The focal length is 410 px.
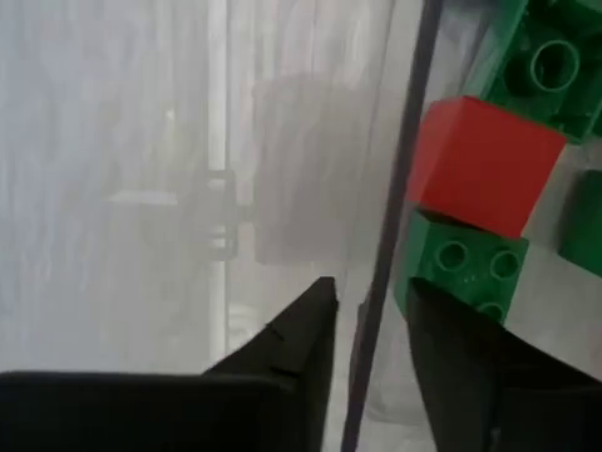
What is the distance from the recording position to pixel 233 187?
14.0 centimetres

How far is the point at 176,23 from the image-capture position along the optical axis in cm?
12.9

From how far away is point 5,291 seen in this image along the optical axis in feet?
0.491

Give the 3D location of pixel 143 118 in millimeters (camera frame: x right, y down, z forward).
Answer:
(-51, -35, 135)

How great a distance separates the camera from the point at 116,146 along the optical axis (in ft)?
0.451

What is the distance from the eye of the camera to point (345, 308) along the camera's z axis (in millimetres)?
148

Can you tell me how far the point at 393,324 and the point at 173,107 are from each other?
0.354 feet

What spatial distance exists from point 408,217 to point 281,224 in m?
0.043

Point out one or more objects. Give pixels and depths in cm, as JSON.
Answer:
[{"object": "red cube", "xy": [484, 163], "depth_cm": 10.5}]

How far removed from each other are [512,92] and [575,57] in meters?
0.017

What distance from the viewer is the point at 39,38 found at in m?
0.131

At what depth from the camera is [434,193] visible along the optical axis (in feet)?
0.355

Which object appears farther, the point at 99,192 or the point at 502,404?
the point at 99,192

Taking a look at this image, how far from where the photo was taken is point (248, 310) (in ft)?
0.490

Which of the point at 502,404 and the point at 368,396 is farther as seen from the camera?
the point at 368,396

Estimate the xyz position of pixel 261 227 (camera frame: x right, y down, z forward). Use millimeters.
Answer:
(-14, 1, 143)

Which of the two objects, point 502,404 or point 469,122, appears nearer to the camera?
point 502,404

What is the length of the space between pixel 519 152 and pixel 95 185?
13.2 centimetres
